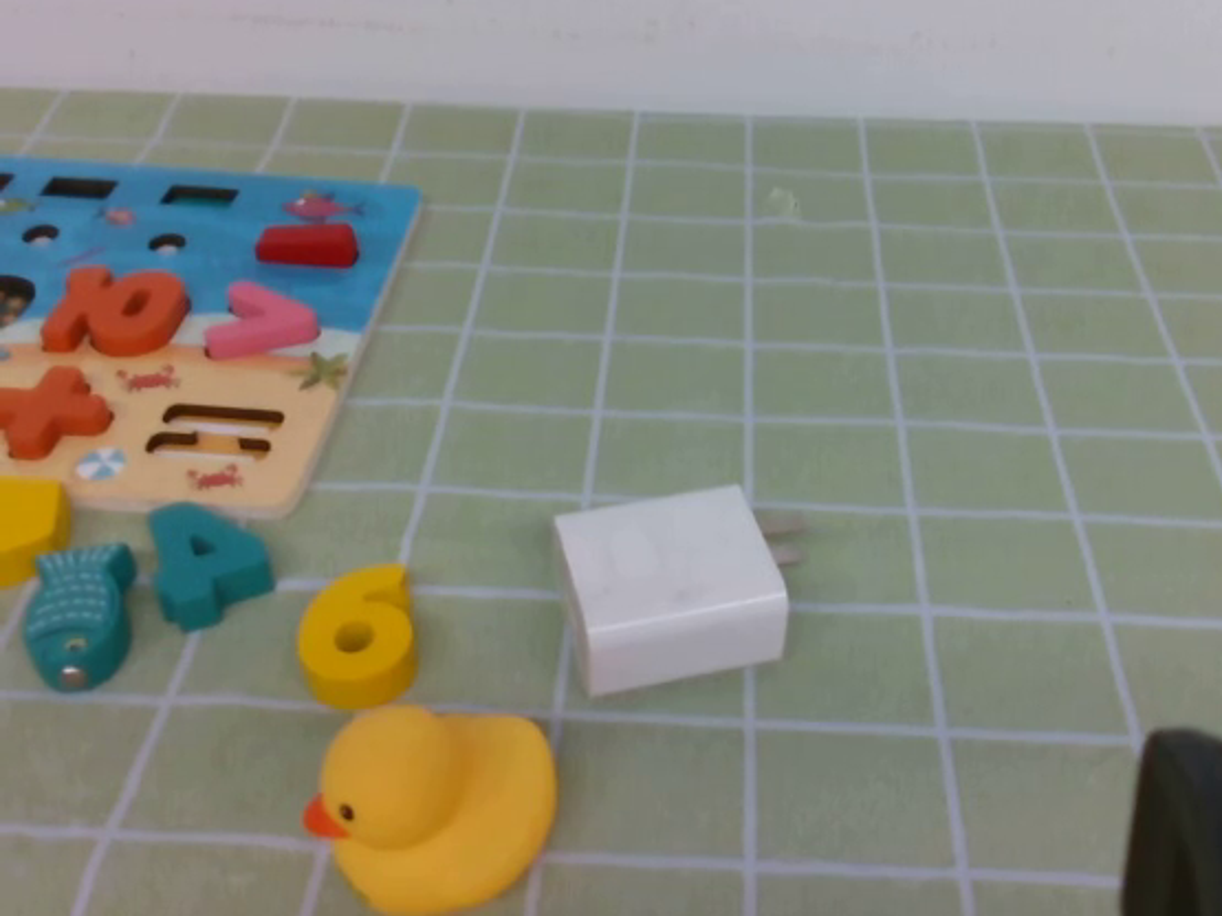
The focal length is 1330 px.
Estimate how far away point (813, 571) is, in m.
0.36
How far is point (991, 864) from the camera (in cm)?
29.4
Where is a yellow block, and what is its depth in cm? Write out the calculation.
Position in the image: (355, 633)
Edges: (297, 642), (413, 633)
Span in the image = √((413 - 297)² + (642 - 633)²) = 116 px
Real span ≈ 2.7 cm
Depth = focal length · real span / span in the image = 1330 · 2.7 / 116 = 31.0 cm
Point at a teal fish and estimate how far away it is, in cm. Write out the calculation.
Position in the image: (75, 617)
Edges: (71, 689), (84, 548)
Span in the image = √((84 - 71)² + (689 - 548)²) = 142 px
Real span ≈ 3.6 cm
Depth = focal length · real span / span in the image = 1330 · 3.6 / 142 = 33.7 cm
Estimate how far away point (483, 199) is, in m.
0.48
